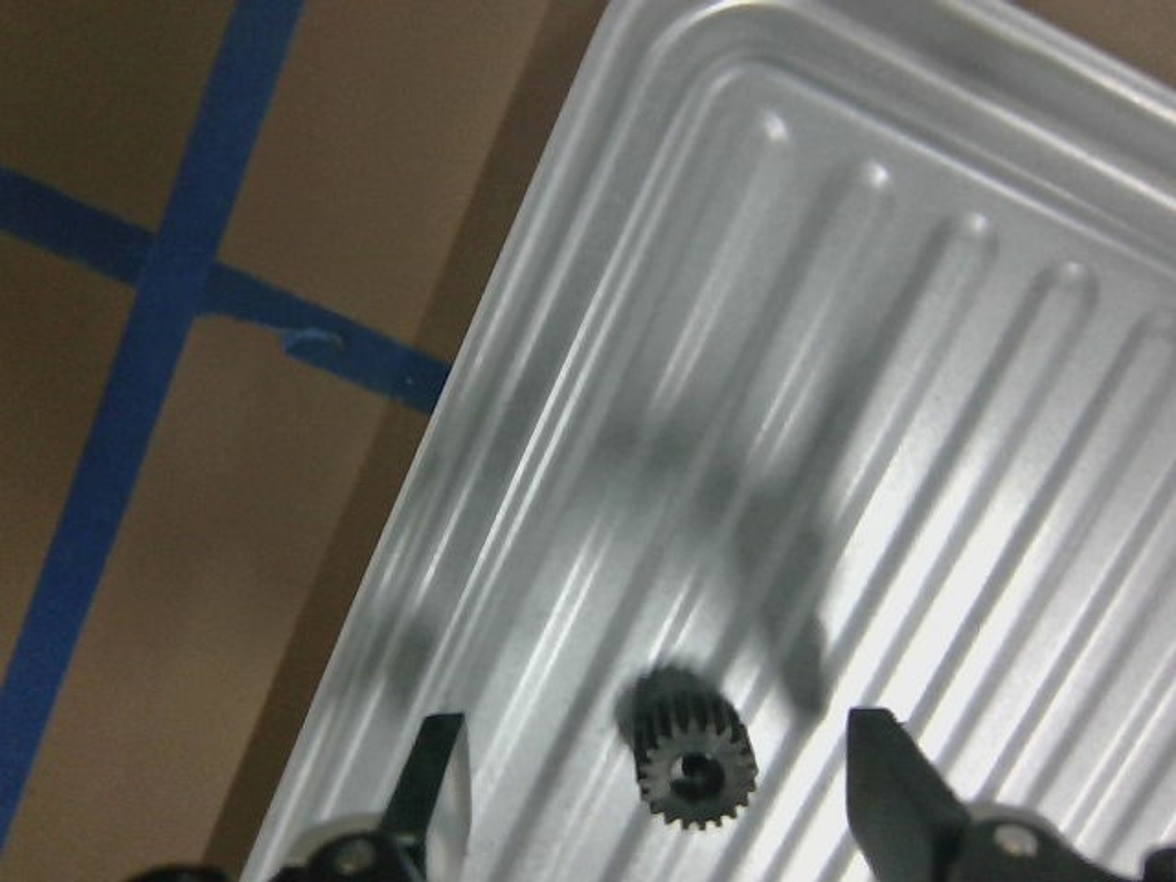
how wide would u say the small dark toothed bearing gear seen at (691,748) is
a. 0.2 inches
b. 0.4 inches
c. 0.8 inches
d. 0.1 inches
c
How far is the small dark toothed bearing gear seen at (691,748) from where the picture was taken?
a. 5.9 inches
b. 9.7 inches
a
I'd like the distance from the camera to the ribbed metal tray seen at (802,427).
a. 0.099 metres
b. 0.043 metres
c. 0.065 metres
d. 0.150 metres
d
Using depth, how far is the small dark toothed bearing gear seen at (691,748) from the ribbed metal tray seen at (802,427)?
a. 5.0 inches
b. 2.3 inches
b
